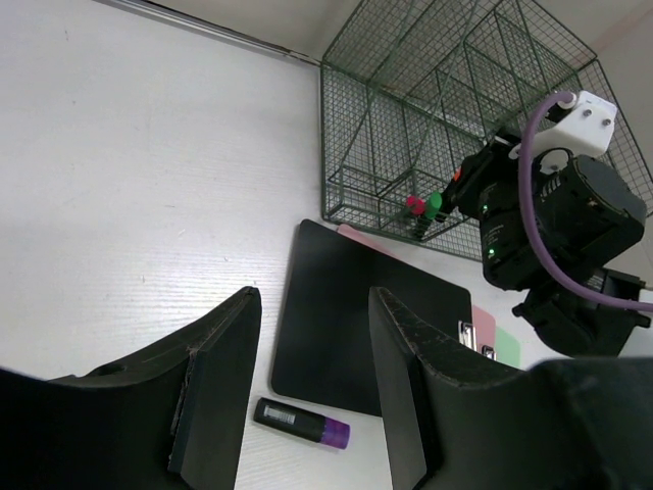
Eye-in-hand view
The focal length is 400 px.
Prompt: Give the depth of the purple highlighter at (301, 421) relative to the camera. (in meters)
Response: Around 0.397 meters

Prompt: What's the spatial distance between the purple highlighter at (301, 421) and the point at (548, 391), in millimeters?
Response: Around 397 millimeters

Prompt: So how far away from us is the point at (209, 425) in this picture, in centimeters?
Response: Around 8.7 centimeters

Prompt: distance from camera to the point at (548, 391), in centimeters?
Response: Around 3.5 centimeters

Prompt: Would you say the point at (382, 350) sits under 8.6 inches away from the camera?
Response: Yes

